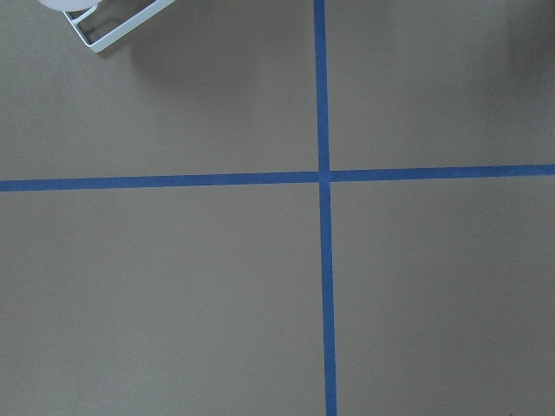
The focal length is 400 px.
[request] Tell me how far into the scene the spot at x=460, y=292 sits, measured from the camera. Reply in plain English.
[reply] Looking through the camera, the spot at x=460, y=292 is about 36.1 centimeters away.
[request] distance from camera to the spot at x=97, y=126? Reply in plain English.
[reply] In camera coordinates, the spot at x=97, y=126 has a depth of 36.8 centimeters.
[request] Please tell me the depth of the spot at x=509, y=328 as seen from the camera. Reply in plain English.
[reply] From the viewpoint of this photo, the spot at x=509, y=328 is 36.0 centimeters away.
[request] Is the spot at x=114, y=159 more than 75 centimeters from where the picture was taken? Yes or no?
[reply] no
